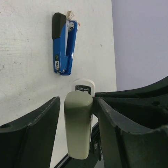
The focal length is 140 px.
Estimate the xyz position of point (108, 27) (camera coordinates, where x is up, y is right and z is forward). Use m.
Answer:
(0.277, 0.119, 0.676)

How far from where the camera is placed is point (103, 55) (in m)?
0.62

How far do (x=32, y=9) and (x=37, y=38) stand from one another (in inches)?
2.36

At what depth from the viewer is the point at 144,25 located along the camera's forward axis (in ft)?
2.29

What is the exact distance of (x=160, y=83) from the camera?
173 mm

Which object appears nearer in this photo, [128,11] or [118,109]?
[118,109]

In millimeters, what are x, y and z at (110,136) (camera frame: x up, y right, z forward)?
(-28, 14, 74)

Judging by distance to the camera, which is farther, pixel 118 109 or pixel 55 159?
pixel 55 159

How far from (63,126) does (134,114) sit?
262 millimetres

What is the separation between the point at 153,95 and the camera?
16.8 cm

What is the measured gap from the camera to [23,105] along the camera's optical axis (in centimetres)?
27.2

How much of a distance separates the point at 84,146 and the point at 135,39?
27.78 inches

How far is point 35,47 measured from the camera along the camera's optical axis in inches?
11.67

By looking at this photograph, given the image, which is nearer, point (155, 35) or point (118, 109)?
point (118, 109)

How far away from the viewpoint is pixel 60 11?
0.37 meters

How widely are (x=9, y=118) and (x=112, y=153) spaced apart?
0.24 meters

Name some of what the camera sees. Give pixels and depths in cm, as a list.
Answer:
- pale grey-white bar [78, 133]: 15.0 cm

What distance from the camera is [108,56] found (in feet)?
2.24
